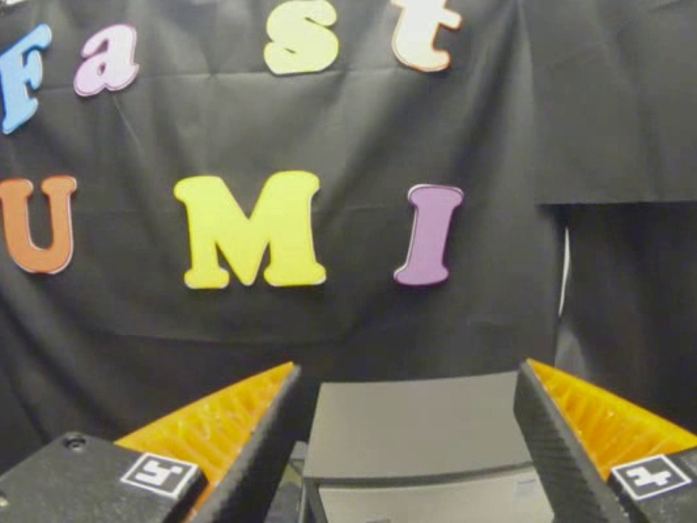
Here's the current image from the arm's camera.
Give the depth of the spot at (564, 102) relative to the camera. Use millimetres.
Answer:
799 millimetres.
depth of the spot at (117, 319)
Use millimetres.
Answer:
1050 millimetres.
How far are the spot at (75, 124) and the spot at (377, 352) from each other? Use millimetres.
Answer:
1086 millimetres.
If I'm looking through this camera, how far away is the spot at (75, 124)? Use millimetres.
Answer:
905 millimetres.
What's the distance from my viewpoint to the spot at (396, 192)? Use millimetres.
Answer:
1015 millimetres.
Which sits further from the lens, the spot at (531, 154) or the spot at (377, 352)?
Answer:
The spot at (377, 352).
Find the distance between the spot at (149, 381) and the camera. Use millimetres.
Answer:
1103 millimetres.
